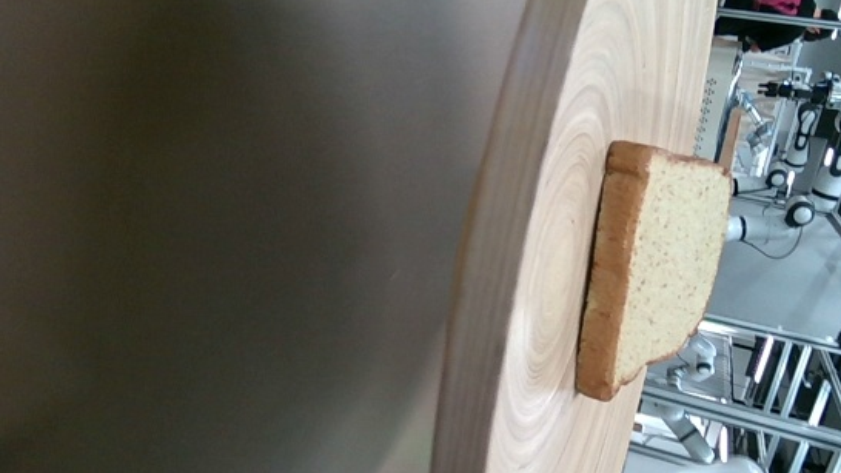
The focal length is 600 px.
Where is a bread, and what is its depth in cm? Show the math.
Location: (663, 224)
Edges: (639, 369), (672, 155)
Size in pixels = √((672 − 639)² + (369 − 155)²) = 217 px
True size ≈ 9.6 cm
Depth = focal length × true size / size in pixels = 600 × 9.6 / 217 = 26.5 cm
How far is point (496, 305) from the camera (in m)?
0.105
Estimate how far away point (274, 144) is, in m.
0.208
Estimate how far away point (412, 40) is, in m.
0.286
